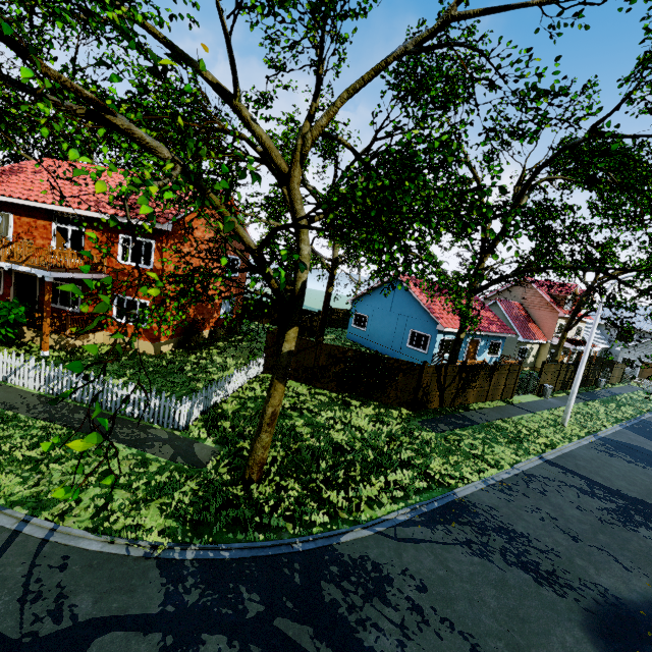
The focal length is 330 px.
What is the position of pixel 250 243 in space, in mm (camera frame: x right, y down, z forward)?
(-1674, -1809, 7191)

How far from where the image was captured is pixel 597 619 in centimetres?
685

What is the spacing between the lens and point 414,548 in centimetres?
785

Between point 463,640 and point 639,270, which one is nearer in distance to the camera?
point 463,640

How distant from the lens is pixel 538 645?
6.09m

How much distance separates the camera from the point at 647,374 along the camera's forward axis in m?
39.8

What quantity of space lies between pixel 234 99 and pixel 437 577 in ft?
39.3

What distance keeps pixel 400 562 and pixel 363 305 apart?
24111 mm

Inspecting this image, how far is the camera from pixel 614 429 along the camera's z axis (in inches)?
794

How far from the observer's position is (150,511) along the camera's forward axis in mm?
7391

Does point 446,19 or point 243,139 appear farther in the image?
point 243,139

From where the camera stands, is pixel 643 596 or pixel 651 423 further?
pixel 651 423

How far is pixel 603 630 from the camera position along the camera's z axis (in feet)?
21.8

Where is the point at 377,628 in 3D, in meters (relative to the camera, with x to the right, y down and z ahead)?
(0.93, 5.44, 5.87)

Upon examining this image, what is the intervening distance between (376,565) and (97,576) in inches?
214

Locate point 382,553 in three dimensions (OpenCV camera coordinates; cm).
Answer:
(131, 526, 753)

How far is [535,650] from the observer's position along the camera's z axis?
599cm

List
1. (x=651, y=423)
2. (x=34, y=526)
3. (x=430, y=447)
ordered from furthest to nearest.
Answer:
1. (x=651, y=423)
2. (x=430, y=447)
3. (x=34, y=526)

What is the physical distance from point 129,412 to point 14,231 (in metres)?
14.3

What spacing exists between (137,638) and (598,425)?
82.2 feet

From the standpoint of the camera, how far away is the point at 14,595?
533cm

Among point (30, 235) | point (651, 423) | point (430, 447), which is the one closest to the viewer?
point (430, 447)

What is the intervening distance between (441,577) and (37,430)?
11.5 meters
